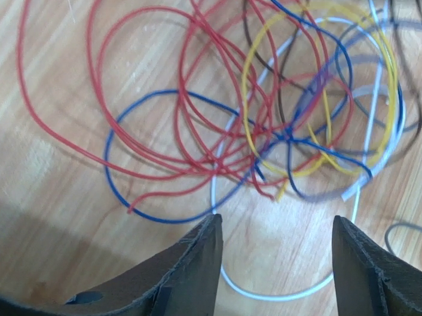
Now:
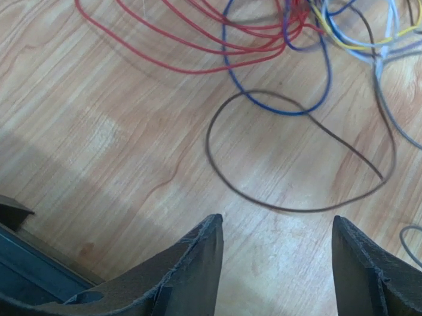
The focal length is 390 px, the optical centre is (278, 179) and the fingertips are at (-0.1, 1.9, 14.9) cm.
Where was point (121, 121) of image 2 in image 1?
[58, 140]
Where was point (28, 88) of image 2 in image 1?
out of view
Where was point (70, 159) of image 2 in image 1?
[5, 190]
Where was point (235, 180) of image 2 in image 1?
[197, 193]
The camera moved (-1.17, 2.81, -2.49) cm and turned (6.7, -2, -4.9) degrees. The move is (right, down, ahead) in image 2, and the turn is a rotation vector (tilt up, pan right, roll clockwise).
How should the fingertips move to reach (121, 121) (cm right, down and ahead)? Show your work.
Same point in image 1: (58, 140)
Lens distortion: small
Corrected for the turn = (58, 140) rotated by (-6.7, 2, 4.9) degrees = (79, 168)
Parallax in y = 168 - 121 = 47 px
Pixels from centre = 168 - 179 = -11 px
Depth = (focal length · move down - pixels from centre · move ahead) / parallax = (390 · 2.81 - (-11) · (-2.49)) / 47 = (1095.9 - 27.39) / 47 = 1068.51 / 47 = 22.7 cm
Right of the camera = (x - centre x) · depth / focal length = (121 - 278) · 22.7 / 390 = -9.1 cm
Down from the camera = (y - centre y) · depth / focal length = (121 - 179) · 22.7 / 390 = -3.4 cm
Offset = (right, down, depth) - fingertips = (-9.1, -3.4, 22.7) - (-0.1, 1.9, 14.9) = (-9.0, -5.3, 7.8) cm
Between the fingers? no
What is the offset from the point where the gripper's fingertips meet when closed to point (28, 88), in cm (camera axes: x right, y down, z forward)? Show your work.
Same point in image 1: out of view, so can't triangulate
Estimated depth ≈ 22.0 cm
Right of the camera ≈ -14.3 cm
Down from the camera ≈ -5.2 cm
Offset = (right, down, depth) - fingertips = (-14.3, -5.2, 22.0) - (-0.1, 1.9, 14.9) = (-14.2, -7.1, 7.1) cm
Between the fingers? no
